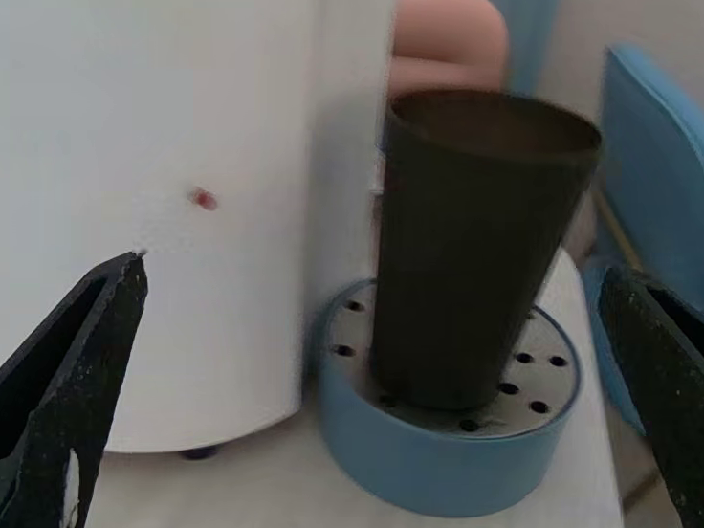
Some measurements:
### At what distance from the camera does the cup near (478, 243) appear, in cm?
about 23.4cm

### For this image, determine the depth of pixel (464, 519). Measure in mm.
about 284mm

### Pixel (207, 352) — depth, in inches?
about 10.4in

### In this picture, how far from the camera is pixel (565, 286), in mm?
about 443mm

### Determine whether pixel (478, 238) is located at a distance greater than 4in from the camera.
yes

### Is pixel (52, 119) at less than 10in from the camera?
yes

